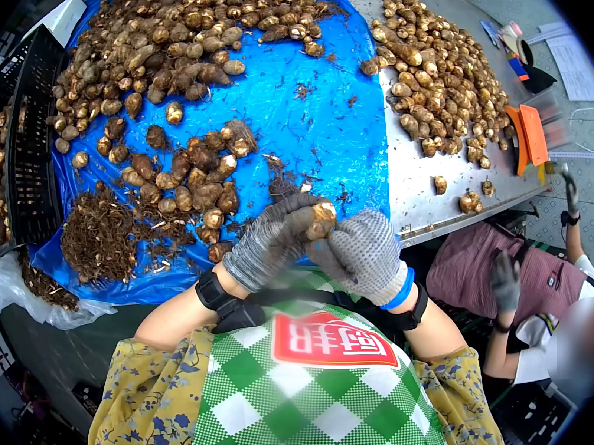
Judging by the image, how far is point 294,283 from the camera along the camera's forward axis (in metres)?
0.330

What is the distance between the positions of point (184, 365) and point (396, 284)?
0.241 meters

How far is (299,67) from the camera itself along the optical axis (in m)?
0.416

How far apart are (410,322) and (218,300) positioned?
243 millimetres

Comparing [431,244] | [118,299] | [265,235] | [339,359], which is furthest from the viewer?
[431,244]

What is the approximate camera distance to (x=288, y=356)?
18.1 cm

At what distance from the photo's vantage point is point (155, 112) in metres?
0.377

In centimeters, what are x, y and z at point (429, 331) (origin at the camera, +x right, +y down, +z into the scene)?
(17.8, 14.3, 23.9)

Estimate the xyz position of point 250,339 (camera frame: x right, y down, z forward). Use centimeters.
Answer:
(-4.3, 11.1, 19.1)

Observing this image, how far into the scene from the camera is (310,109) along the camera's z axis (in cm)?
43.4

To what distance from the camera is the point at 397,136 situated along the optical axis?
0.474 m

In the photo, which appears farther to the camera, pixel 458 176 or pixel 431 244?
pixel 431 244

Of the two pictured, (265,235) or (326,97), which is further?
(326,97)

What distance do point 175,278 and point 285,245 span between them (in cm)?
29.4

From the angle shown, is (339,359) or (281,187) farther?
(281,187)

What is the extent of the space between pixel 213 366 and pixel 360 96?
0.548 m

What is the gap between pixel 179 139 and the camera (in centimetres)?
39.8

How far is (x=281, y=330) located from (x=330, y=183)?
0.326 m

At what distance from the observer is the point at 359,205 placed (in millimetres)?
476

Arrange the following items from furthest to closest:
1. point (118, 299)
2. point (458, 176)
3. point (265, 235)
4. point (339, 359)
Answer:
1. point (458, 176)
2. point (118, 299)
3. point (265, 235)
4. point (339, 359)

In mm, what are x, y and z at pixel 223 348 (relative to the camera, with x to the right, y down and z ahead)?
(-68, 118, 181)

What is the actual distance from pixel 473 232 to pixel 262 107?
94.4 cm

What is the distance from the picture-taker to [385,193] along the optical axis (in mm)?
480
